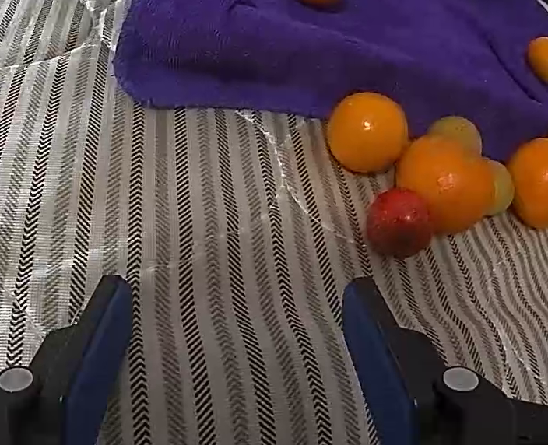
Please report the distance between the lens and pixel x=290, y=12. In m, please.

approx. 0.239 meters

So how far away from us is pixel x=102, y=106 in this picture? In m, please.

approx. 0.162 meters

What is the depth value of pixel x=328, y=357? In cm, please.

approx. 13.8 centimeters

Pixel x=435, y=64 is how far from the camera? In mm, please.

approx. 194 millimeters

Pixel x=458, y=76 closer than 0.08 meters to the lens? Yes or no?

no

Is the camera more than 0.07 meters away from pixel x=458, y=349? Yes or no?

yes

